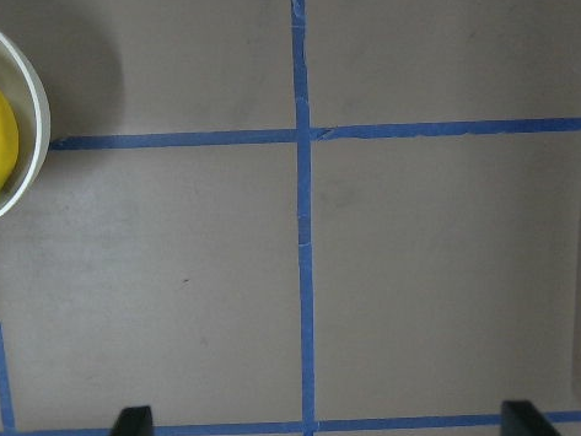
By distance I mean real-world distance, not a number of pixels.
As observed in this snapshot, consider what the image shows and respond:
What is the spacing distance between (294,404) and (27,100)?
1.031 ft

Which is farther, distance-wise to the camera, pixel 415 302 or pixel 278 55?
pixel 415 302

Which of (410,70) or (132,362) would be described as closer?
(410,70)

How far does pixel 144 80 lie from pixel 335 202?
16.8 cm

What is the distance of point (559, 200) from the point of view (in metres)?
0.435

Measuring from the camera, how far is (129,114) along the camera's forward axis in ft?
1.365

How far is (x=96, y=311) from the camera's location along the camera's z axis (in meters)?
0.448

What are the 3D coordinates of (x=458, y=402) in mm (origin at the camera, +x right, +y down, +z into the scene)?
(138, 151, 470)

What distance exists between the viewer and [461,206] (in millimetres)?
435

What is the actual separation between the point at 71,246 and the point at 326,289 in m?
0.200

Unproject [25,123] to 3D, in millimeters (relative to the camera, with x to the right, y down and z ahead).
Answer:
(-195, -70, 415)

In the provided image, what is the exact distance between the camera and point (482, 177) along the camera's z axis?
43.0 centimetres

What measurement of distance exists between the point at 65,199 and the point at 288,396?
0.771ft

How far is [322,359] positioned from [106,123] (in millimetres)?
249

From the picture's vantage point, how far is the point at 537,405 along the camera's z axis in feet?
1.550

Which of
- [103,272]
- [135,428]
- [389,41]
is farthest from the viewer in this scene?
[103,272]

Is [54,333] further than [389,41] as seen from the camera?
Yes

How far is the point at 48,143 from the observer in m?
0.389

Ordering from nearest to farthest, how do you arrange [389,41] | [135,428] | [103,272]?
[135,428]
[389,41]
[103,272]

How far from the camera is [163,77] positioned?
410 millimetres

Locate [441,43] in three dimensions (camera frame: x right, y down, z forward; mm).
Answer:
(109, -126, 408)

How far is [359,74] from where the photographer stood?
0.412 m

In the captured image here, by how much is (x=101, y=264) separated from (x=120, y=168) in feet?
0.254
